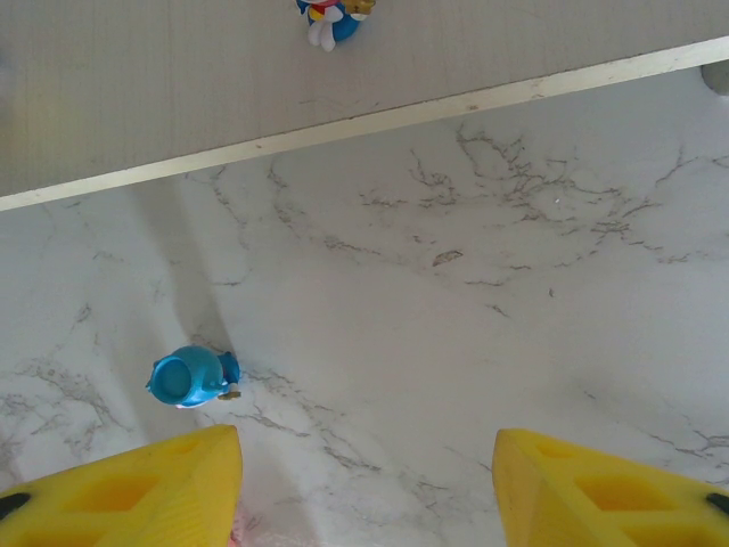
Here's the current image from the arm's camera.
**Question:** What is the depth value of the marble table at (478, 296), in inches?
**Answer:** 8.1 inches

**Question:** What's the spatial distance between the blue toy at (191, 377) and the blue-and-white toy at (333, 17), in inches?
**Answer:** 6.2 inches

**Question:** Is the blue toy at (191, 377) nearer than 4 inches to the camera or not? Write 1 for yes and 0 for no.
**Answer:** 0

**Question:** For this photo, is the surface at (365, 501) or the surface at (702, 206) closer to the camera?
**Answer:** the surface at (702, 206)

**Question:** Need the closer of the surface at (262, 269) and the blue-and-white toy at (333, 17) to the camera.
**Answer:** the blue-and-white toy at (333, 17)

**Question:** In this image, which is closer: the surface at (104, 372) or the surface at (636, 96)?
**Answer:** the surface at (636, 96)

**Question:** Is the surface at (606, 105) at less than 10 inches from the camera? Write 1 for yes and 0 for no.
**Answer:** 1

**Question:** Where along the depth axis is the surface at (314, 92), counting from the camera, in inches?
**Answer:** 6.5 inches

